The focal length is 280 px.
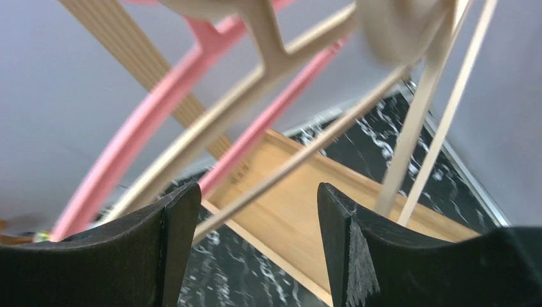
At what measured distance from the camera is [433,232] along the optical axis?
0.51m

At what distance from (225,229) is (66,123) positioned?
392mm

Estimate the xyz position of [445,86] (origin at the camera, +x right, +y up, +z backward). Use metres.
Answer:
(0.360, 0.144, -0.566)

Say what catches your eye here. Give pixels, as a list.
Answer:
- crossed pink hanger [147, 129]

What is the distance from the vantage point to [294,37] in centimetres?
51.7

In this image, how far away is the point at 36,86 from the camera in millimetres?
468

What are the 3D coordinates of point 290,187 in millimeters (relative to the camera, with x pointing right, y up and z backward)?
(43, -70, -633)

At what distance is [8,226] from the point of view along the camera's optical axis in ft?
2.26

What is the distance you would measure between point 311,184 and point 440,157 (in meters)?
0.27

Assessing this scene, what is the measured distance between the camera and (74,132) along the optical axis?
1.855 ft

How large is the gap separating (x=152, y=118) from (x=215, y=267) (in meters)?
0.50

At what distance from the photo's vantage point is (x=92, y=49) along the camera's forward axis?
44.2 cm

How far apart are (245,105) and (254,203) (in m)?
0.49

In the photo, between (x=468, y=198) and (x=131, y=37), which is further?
(x=468, y=198)

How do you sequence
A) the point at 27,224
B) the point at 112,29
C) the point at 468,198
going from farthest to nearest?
the point at 27,224 > the point at 468,198 > the point at 112,29

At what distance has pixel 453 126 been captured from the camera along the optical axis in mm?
583

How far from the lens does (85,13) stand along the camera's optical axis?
28.6 centimetres

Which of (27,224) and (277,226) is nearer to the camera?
(277,226)
